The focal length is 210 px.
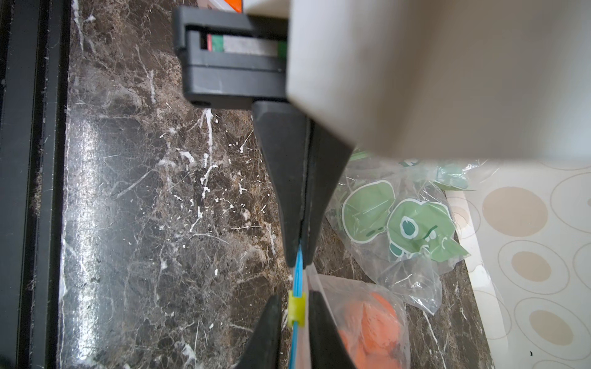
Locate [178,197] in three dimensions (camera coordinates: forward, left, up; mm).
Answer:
(262, 148, -17)

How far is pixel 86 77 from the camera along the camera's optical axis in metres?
0.248

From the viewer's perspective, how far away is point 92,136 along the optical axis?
238mm

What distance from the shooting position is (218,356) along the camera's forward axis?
0.243 m

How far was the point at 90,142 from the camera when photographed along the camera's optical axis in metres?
0.236

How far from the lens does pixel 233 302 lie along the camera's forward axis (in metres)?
0.263

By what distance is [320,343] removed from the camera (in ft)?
0.213

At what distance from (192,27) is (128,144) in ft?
0.809

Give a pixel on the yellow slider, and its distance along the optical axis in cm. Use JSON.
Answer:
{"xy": [297, 308], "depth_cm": 8.8}

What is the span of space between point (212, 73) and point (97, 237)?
0.829 ft

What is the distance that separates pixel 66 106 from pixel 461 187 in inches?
25.15

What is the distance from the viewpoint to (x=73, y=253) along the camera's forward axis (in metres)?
0.210

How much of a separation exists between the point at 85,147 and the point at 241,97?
26.9 cm

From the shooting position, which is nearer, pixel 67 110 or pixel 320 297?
pixel 320 297

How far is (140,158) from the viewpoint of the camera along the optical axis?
0.831 ft

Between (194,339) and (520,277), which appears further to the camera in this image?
(520,277)

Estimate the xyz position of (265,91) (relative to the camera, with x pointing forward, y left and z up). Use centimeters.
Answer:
(7.5, 1.1, 3.1)
